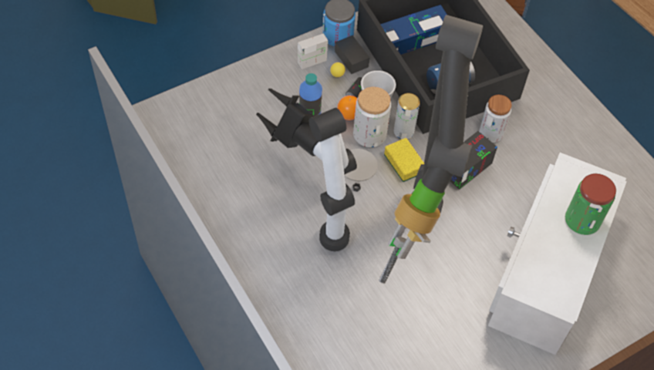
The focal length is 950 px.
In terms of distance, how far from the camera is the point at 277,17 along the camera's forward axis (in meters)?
3.73

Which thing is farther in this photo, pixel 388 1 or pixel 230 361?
pixel 388 1

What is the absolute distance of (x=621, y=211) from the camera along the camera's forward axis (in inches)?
94.13

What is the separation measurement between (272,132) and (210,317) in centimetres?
48.4

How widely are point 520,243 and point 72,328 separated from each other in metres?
1.51

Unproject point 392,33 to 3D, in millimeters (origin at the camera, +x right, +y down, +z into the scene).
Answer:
(177, -412, 2591)

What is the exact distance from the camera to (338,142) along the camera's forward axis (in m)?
2.04

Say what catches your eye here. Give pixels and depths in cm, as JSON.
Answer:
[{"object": "ball", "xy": [338, 69], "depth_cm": 256.7}, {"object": "box", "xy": [415, 29], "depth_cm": 260.4}]

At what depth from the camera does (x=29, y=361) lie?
114.47 inches

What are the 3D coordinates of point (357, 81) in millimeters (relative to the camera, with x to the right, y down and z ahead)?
(81, -277, 2551)

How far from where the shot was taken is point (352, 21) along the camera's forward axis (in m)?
2.59

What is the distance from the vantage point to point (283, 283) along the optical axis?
2244 mm

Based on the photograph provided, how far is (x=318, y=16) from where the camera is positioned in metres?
3.74

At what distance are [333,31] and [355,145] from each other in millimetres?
346

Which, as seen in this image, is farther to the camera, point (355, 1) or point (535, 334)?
point (355, 1)

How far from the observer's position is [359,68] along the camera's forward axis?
260.3cm

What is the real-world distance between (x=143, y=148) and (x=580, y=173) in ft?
3.35

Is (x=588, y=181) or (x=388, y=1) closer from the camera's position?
(x=588, y=181)
